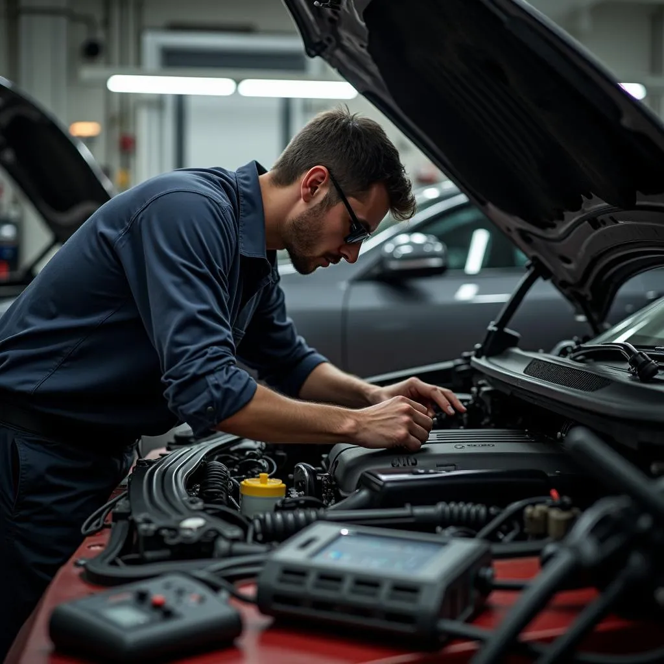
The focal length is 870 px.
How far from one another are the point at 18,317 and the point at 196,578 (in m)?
0.99

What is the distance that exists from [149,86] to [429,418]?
701cm

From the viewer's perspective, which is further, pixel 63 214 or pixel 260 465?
pixel 63 214

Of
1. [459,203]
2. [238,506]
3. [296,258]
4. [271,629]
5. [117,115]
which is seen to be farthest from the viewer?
[117,115]

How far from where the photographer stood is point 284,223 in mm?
1913

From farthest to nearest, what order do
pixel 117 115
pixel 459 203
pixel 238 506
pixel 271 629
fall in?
pixel 117 115
pixel 459 203
pixel 238 506
pixel 271 629

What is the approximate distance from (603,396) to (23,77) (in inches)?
343

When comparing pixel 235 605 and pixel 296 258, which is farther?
pixel 296 258

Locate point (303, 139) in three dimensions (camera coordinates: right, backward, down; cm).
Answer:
(-6, -191, -42)

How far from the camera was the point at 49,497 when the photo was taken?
174cm

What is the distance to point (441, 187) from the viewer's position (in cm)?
442

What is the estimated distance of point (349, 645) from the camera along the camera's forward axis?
3.14 feet

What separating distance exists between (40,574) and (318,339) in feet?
7.69

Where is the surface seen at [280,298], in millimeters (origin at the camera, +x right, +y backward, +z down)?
(-139, -2342, -90)

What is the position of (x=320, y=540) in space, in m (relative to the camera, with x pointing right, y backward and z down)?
(-0.01, -1.06, 0.26)

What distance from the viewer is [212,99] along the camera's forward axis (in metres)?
9.45

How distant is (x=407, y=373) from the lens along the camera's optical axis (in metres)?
2.42

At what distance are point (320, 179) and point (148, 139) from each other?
26.0ft

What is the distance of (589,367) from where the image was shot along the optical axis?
1.77 metres

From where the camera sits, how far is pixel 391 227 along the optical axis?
425 cm

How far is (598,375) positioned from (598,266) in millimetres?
631

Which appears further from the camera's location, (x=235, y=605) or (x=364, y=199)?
(x=364, y=199)

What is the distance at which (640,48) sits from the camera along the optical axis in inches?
380
